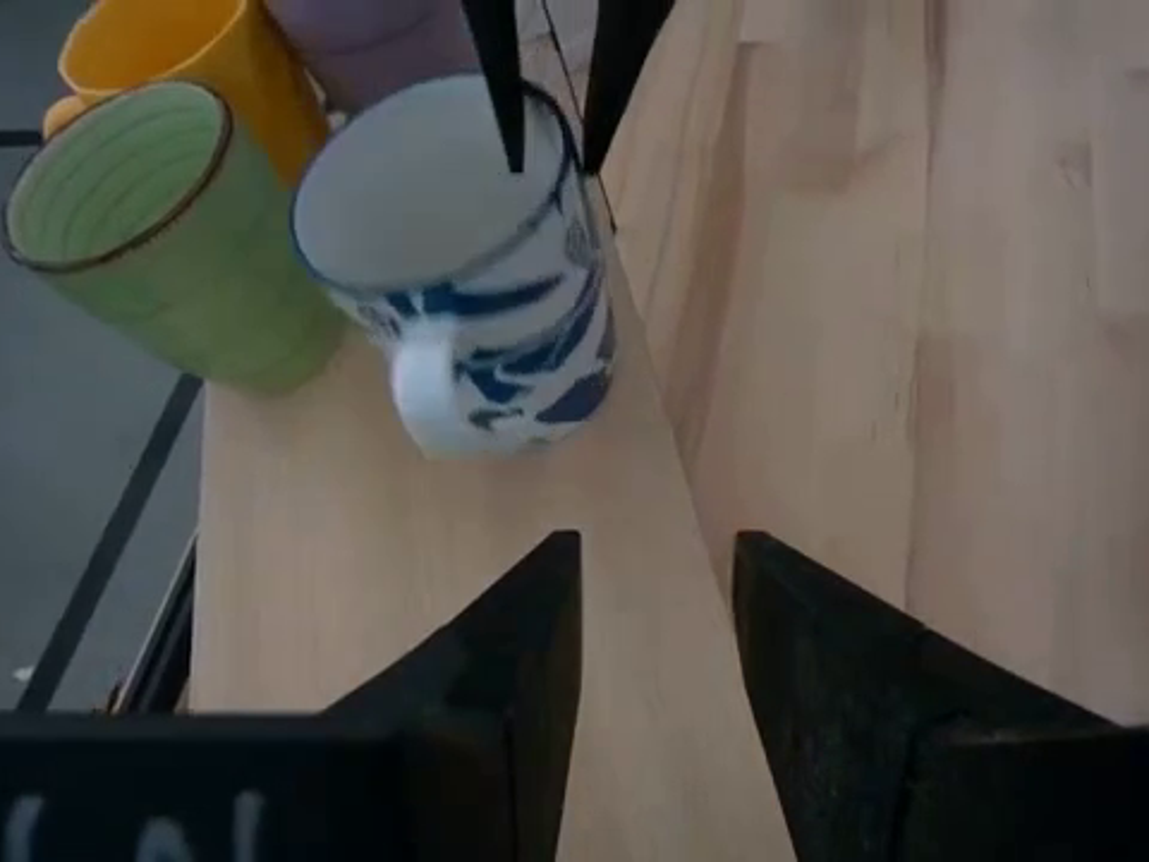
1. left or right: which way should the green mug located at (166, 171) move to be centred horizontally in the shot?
right
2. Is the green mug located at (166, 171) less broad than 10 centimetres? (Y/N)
Y
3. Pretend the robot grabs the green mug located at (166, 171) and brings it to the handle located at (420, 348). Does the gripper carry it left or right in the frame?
right
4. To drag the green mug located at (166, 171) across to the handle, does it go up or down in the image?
down
